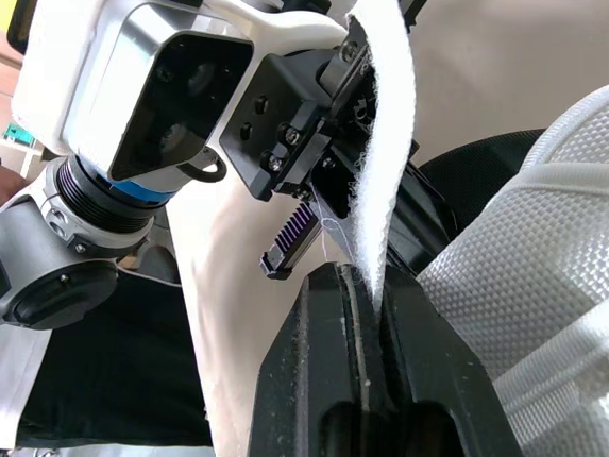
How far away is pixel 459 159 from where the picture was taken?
120 millimetres

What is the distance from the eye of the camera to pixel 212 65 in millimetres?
106

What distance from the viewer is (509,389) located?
0.246 ft

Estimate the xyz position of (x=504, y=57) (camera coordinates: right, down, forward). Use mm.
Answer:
(80, -68, 165)

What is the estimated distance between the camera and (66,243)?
0.23m

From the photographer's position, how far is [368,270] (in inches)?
3.13

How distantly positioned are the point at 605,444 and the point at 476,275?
36mm

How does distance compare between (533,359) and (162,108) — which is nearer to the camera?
(533,359)

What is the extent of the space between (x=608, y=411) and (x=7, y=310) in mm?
267

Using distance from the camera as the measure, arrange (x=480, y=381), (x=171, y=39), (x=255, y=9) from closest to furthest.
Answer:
(x=480, y=381)
(x=171, y=39)
(x=255, y=9)

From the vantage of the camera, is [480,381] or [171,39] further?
[171,39]

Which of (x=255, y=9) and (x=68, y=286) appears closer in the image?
(x=255, y=9)

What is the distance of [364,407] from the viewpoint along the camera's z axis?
0.185 ft

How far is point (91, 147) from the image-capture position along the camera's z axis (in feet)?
0.34

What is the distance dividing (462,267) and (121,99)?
86mm

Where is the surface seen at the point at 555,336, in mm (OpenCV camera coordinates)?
(44, 19, 72)

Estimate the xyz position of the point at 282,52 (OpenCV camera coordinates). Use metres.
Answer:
(-0.007, -0.054, 0.131)

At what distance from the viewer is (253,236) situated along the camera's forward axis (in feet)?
0.96

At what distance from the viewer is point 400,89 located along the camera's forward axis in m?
0.08

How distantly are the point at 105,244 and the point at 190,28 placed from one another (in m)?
0.17

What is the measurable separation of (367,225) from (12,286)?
8.63 inches

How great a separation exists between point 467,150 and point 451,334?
70 millimetres

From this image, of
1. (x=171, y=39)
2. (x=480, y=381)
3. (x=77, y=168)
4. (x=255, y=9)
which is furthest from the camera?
(x=77, y=168)
